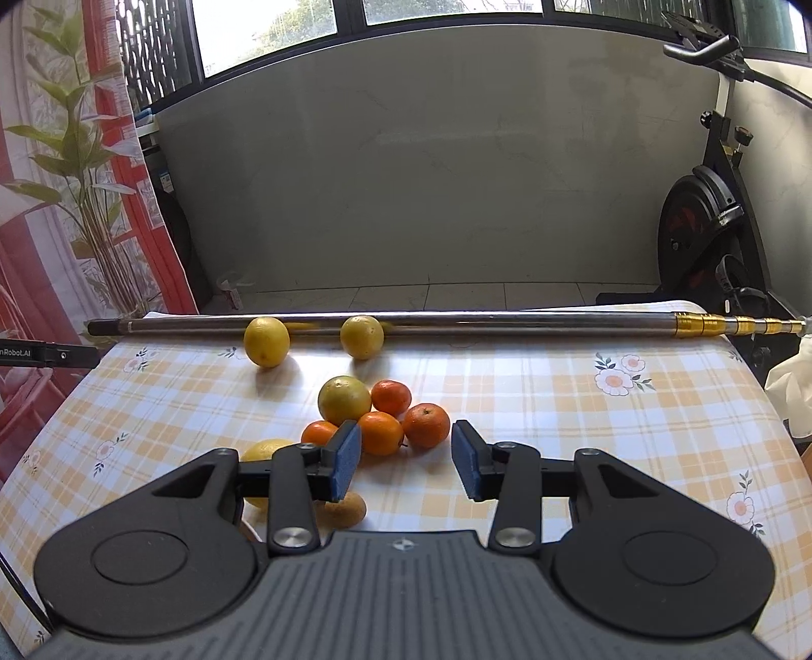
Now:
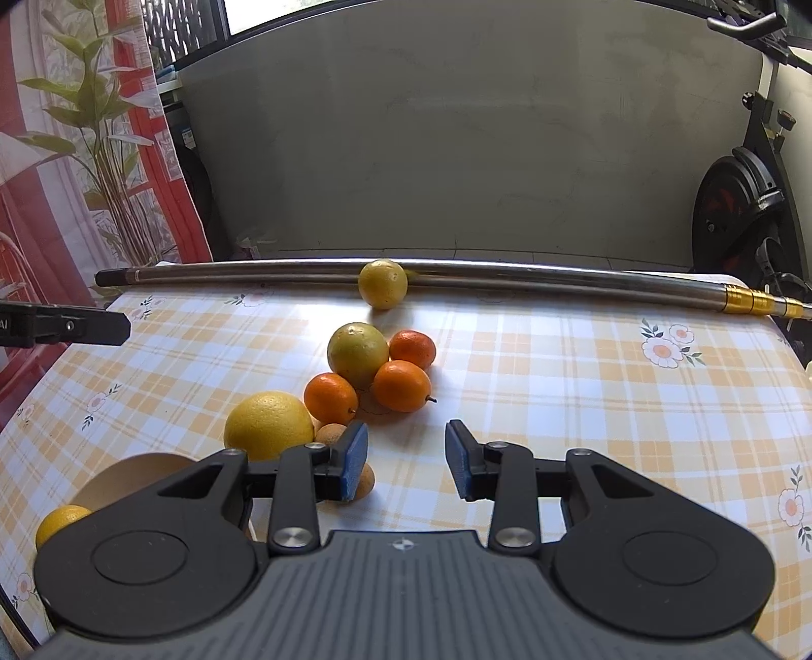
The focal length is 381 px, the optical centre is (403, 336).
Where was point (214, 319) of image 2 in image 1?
[210, 371]
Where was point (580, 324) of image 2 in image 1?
[538, 362]
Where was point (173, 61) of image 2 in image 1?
[150, 104]
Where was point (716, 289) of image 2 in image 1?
[666, 318]
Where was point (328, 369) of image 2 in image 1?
[319, 417]
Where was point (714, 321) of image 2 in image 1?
[665, 347]
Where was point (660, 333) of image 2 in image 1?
[612, 364]
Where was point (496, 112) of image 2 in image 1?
[462, 150]
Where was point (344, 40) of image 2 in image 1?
[315, 83]
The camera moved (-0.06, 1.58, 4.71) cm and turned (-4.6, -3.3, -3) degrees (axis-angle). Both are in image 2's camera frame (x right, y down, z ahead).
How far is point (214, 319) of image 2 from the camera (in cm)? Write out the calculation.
Same point in image 1: (210, 371)
Lens distortion: too large to triangulate
Depth by eye ≈ 40.0 cm
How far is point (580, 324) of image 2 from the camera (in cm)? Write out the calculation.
Same point in image 1: (538, 362)
Lens distortion: too large to triangulate
Depth by eye ≈ 31.0 cm
